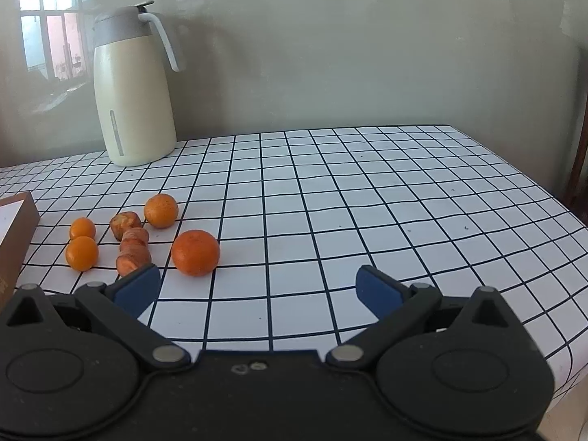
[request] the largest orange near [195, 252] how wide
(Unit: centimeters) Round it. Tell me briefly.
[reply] 4 cm
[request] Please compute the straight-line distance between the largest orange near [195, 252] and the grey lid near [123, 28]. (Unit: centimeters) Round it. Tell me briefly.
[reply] About 37 cm, straight-line.
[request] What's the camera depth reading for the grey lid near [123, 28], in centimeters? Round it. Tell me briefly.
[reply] It's 39 cm away.
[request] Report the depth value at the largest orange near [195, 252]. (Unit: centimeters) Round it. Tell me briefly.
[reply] Around 24 cm.
